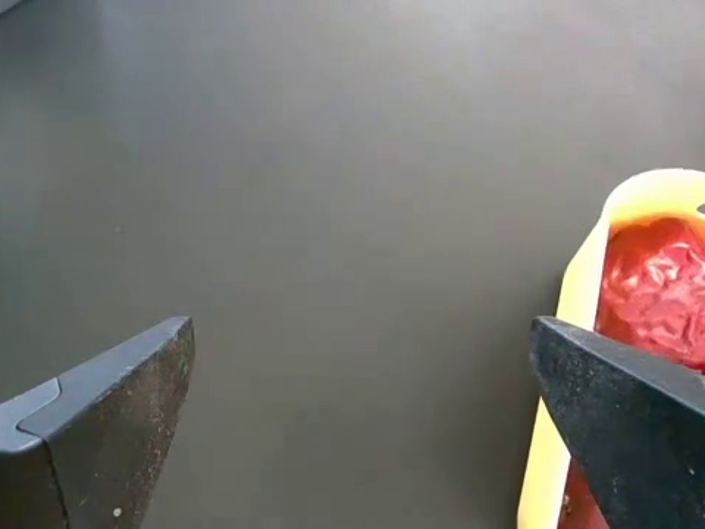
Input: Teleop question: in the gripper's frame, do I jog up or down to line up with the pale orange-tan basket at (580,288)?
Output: down
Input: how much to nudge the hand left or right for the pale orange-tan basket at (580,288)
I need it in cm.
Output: 10.8 cm right
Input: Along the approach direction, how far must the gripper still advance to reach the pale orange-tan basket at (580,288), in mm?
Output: 111 mm
